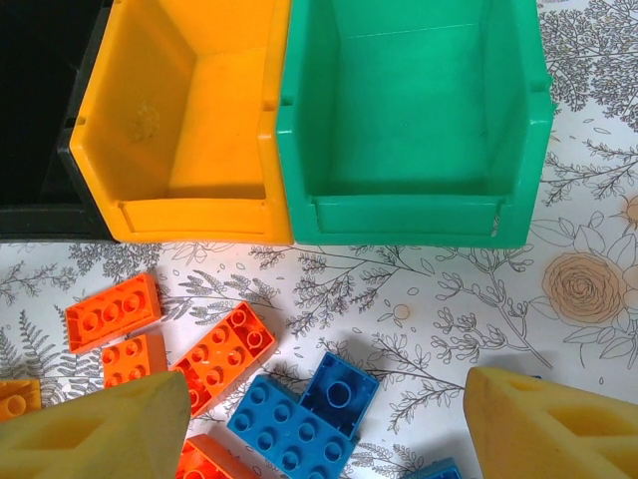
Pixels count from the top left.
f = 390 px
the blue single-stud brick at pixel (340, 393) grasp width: 3cm
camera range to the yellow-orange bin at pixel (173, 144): 29cm
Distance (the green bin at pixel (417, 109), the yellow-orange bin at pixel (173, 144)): 18cm
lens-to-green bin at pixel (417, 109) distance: 26cm
